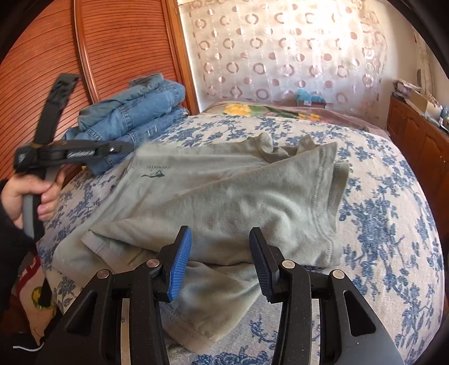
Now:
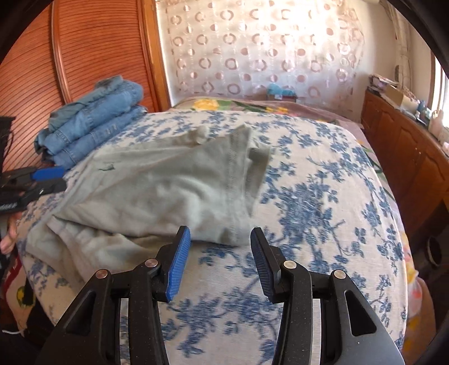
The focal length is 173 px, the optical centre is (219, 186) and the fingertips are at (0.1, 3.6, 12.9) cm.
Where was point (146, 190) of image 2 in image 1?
[225, 207]
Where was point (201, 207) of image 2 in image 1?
[292, 227]
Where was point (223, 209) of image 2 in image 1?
[312, 228]
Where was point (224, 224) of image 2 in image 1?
[320, 245]
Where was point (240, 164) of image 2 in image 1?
[326, 180]
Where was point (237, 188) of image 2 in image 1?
[321, 205]
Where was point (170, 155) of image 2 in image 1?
[239, 165]
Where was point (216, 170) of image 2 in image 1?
[304, 186]
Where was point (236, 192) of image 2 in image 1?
[319, 209]
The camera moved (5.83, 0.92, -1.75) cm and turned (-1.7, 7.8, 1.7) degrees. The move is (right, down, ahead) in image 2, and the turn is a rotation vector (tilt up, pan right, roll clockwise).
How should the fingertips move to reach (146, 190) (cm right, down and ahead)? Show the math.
Match in image 1: (225, 207)
Lens distortion: too large to triangulate
Depth: about 16.1 cm
Right of the camera: about -7.2 cm
Down from the camera: about 0.4 cm
Offset = (right, down, depth) - fingertips = (-7.2, 0.4, 16.1) - (0.1, 3.6, 12.9) = (-7.3, -3.2, 3.2) cm
Would closing now pinch that exact spot? no
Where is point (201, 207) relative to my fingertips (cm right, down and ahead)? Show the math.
Match in image 1: (292, 227)
Lens distortion: too large to triangulate
Depth: about 15.3 cm
Right of the camera = (x - centre x) * depth / focal length = (201 - 219) * 15.3 / 173 = -1.6 cm
Down from the camera = (y - centre y) * depth / focal length = (207 - 186) * 15.3 / 173 = 1.9 cm
Offset = (right, down, depth) - fingertips = (-1.6, 1.9, 15.3) - (0.1, 3.6, 12.9) = (-1.7, -1.7, 2.4) cm
Would closing now pinch that exact spot? no
